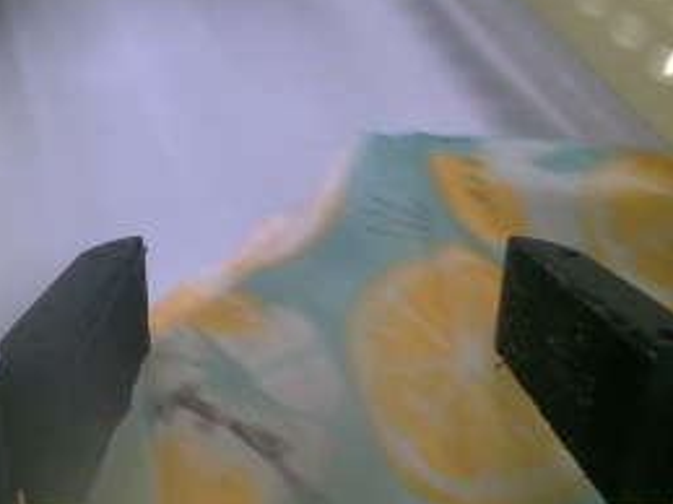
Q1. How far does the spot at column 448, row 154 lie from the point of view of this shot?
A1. 16.7 cm

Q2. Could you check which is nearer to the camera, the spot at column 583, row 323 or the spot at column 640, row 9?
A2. the spot at column 583, row 323

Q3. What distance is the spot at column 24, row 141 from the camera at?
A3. 18.3 cm

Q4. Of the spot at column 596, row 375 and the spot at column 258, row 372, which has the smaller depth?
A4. the spot at column 596, row 375

